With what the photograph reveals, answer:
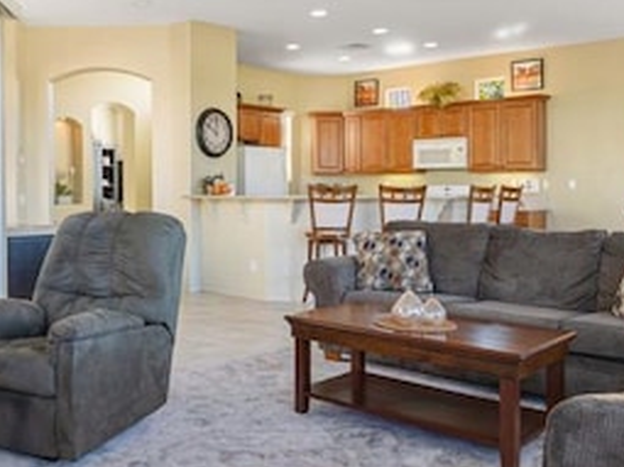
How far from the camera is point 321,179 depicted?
10531mm

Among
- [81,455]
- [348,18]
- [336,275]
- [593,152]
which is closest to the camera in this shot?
[81,455]

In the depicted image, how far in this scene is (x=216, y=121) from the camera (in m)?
7.54

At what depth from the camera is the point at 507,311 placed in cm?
424

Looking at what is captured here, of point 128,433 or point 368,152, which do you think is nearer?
point 128,433

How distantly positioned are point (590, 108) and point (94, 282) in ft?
22.7

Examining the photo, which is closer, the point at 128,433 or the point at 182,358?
the point at 128,433

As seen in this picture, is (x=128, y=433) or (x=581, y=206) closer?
(x=128, y=433)

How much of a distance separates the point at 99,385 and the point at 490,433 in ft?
5.36

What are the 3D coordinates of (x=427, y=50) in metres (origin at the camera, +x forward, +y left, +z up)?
(9.00, -1.28, 2.17)

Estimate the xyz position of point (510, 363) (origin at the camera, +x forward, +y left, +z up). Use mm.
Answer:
(3033, -739, -503)

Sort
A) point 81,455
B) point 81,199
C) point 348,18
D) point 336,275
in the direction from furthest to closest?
point 81,199 > point 348,18 > point 336,275 > point 81,455

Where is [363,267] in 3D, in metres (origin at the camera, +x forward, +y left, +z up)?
(4.79, -0.29, -0.22)

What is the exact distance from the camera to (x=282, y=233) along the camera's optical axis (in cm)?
719

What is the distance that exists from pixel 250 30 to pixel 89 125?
3554 mm

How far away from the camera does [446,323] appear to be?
3552mm

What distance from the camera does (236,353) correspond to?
4.92 metres

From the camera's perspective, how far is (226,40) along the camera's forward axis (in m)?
7.56

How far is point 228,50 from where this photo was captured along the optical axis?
24.9 ft

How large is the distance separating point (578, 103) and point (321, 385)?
6214mm

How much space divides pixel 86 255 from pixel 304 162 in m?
7.17

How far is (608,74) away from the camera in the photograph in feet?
28.4

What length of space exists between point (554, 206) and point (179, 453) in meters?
6.98
